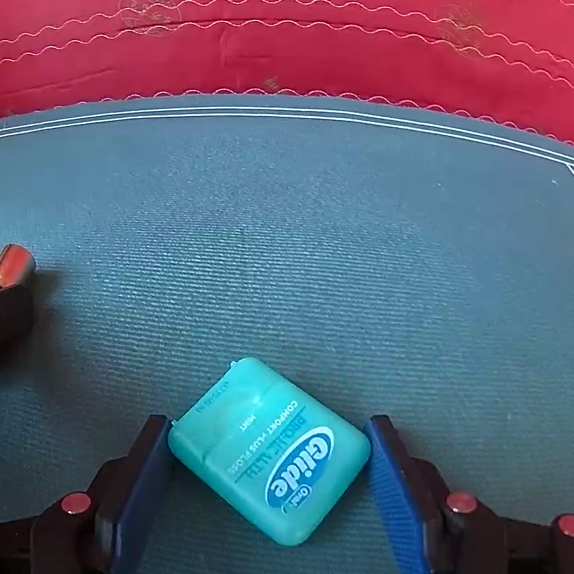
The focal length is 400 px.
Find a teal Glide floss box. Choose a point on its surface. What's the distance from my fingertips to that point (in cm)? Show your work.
Where the fingertips would meet: pixel (269, 433), depth ≈ 12.9 cm
Teal Glide floss box: pixel (270, 451), depth ≈ 10.5 cm
Ahead = object depth - fingertip depth = 10.5 - 12.9 = -2.4 cm
Right of the fingertips ≈ 0.0 cm
Down from the fingertips ≈ -0.2 cm
Distance = √(ahead² + right² + down²) = √((-2.4)² + 0.0² + (-0.2)²) = 2.4 cm
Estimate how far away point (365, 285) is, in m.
0.171
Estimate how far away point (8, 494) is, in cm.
11.1
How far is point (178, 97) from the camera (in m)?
0.310
